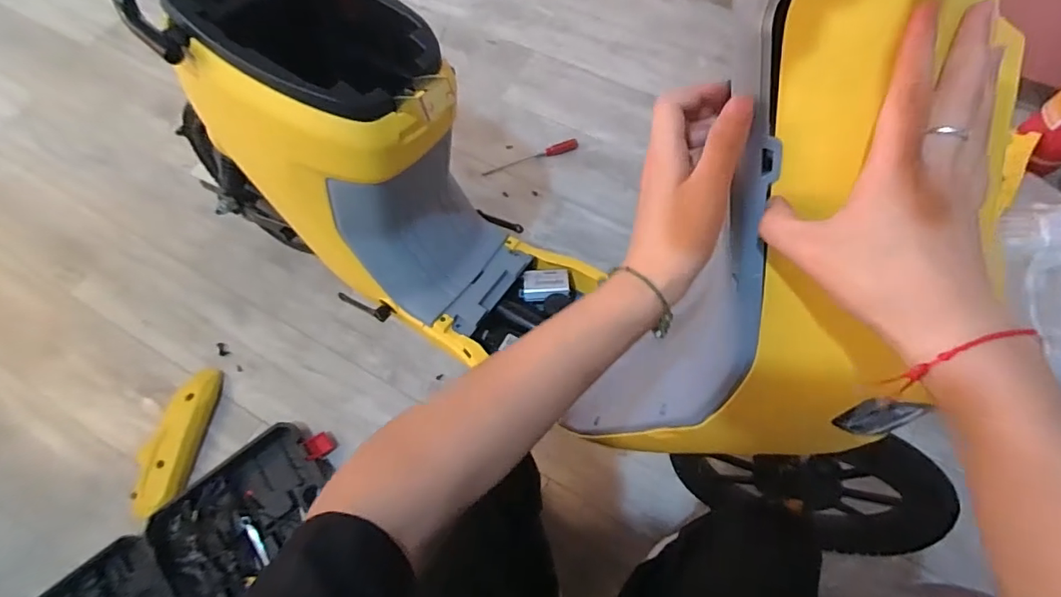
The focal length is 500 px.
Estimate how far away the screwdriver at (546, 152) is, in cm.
124.8
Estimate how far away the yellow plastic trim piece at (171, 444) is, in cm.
97.1
